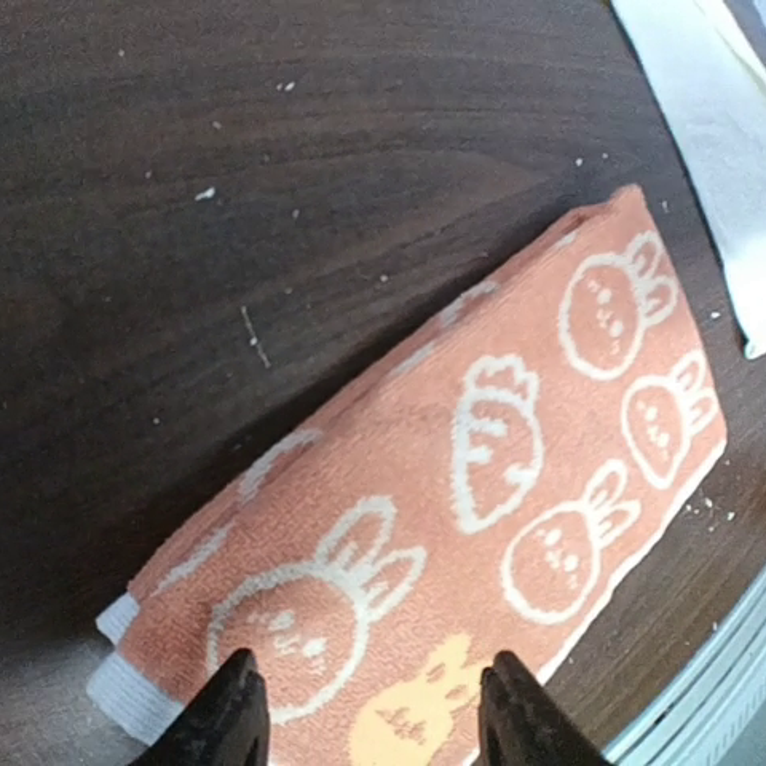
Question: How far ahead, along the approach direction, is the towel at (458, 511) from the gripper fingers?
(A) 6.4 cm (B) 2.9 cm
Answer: (A)

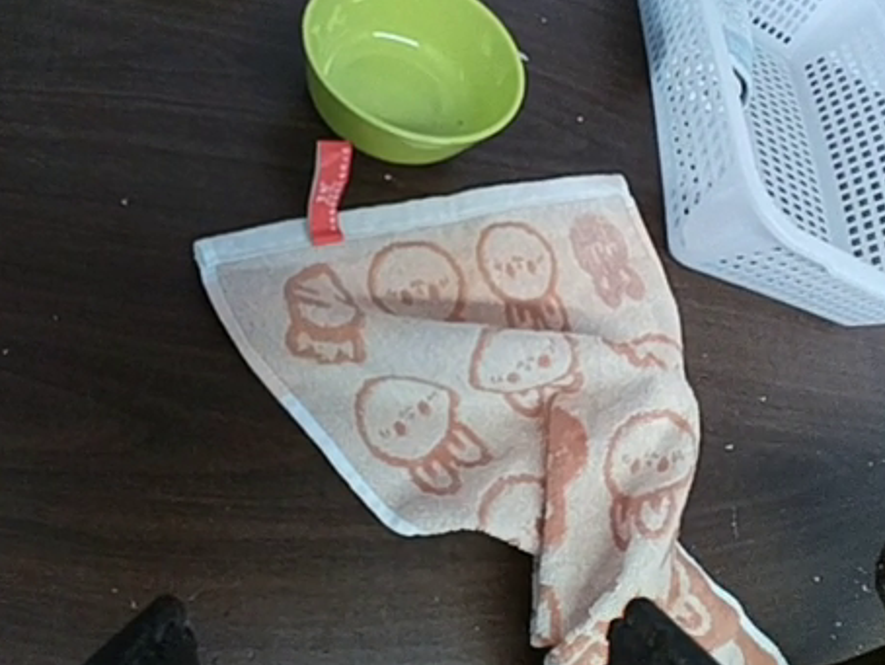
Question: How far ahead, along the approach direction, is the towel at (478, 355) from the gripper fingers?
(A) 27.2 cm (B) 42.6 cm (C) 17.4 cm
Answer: (C)

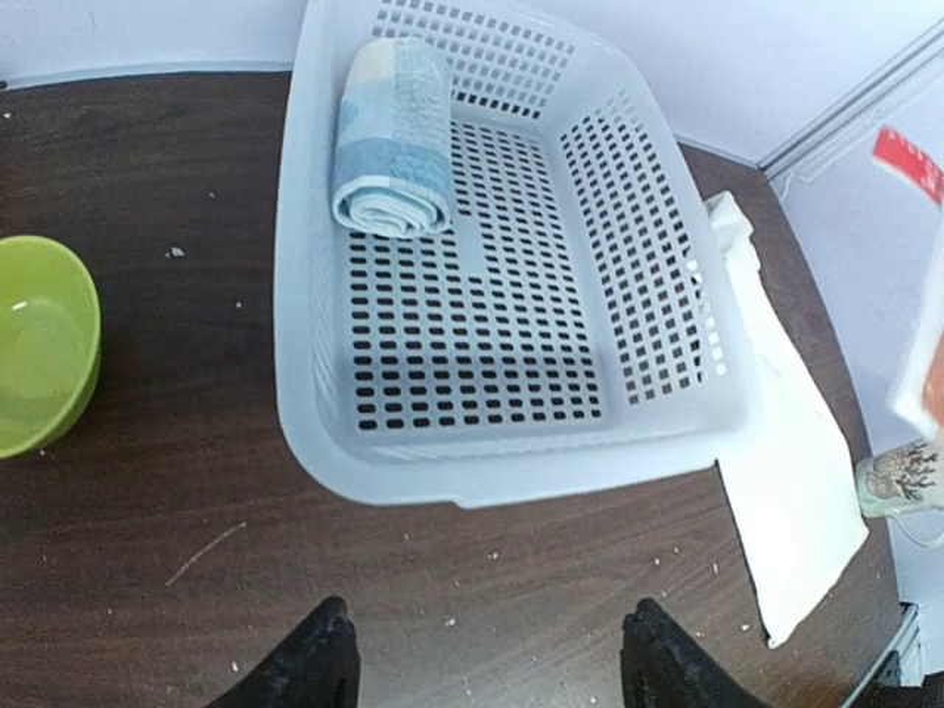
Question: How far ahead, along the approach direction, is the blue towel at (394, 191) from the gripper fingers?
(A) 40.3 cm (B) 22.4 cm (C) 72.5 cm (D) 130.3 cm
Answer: (B)

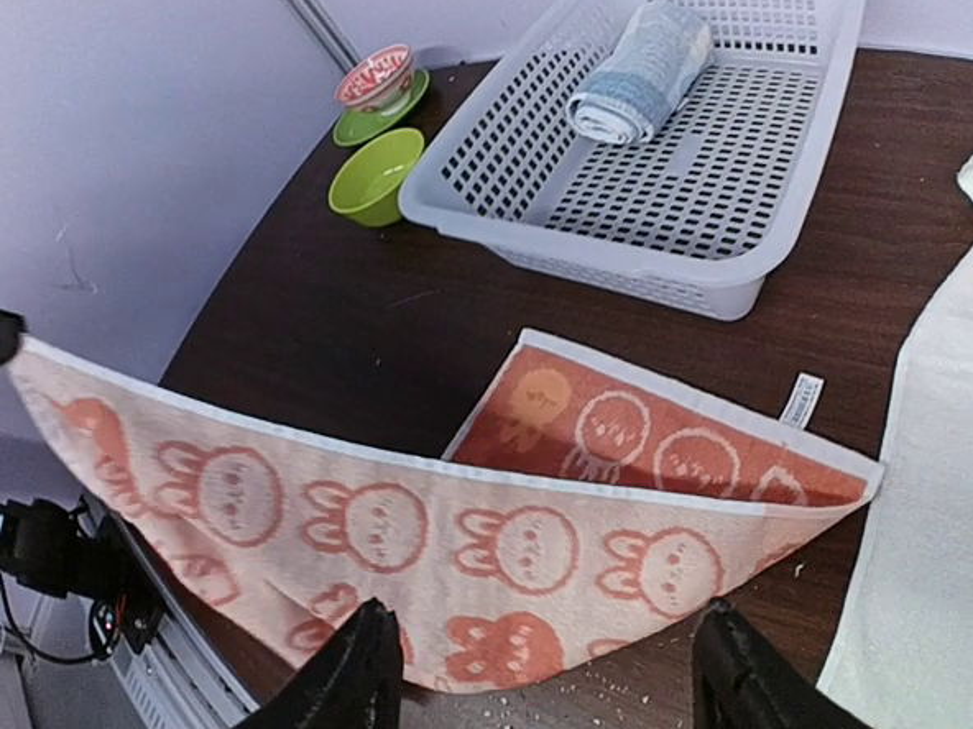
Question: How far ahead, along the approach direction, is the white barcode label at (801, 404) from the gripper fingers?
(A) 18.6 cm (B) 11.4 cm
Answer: (A)

